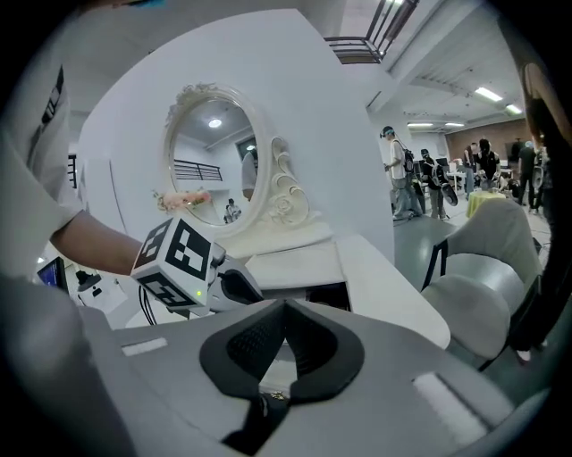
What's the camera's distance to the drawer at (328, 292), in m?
0.241 m.

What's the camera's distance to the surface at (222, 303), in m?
0.166 m.

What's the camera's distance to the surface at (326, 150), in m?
0.439 m.

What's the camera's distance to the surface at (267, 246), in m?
0.431 m.

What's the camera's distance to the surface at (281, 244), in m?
0.405 m.

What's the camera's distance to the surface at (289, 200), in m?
0.466 m.

